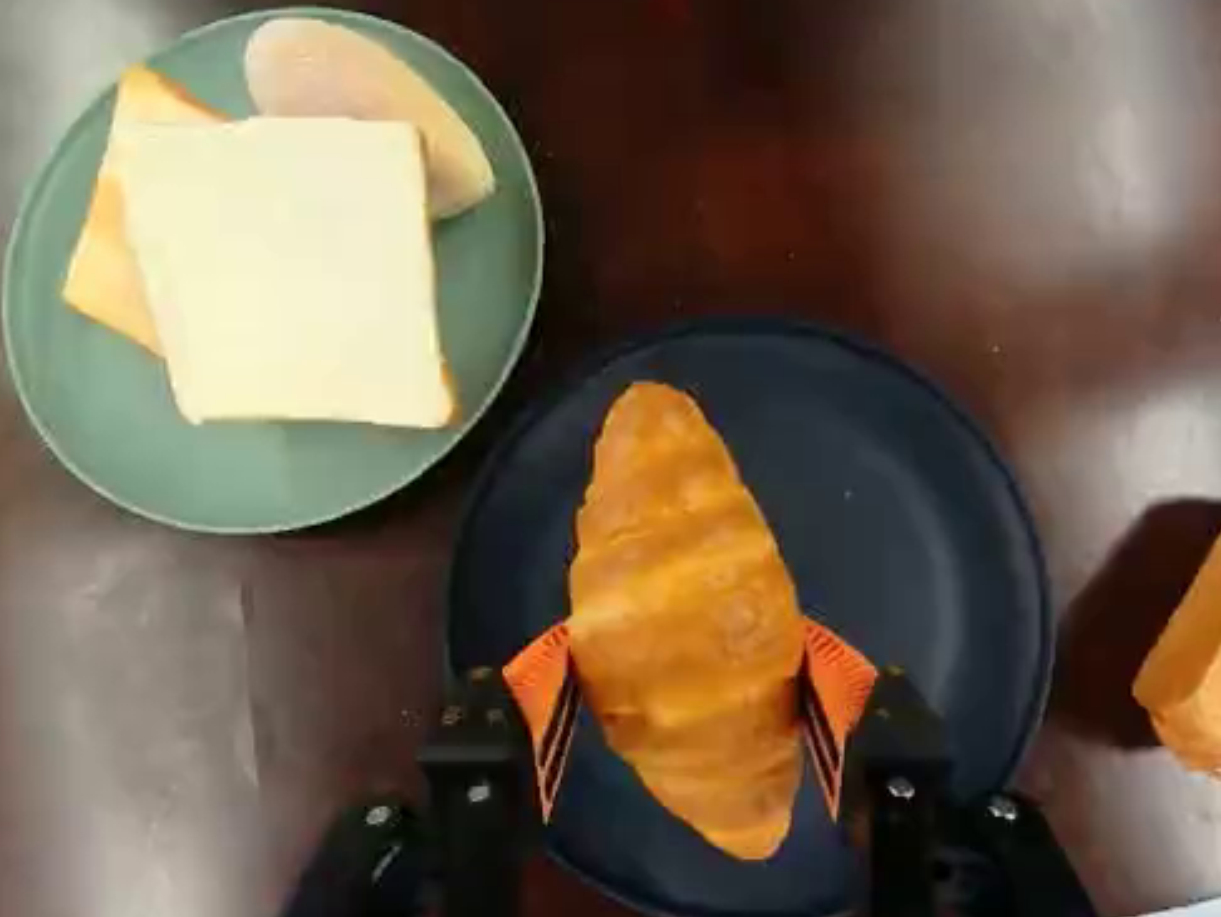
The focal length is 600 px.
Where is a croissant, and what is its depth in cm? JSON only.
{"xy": [682, 624], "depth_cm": 15.3}
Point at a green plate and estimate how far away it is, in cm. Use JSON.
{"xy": [96, 398], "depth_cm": 27.6}
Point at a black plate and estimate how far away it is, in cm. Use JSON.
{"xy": [895, 511], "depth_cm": 27.0}
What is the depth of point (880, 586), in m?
0.268
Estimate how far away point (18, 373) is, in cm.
26.7
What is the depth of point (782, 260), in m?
0.287
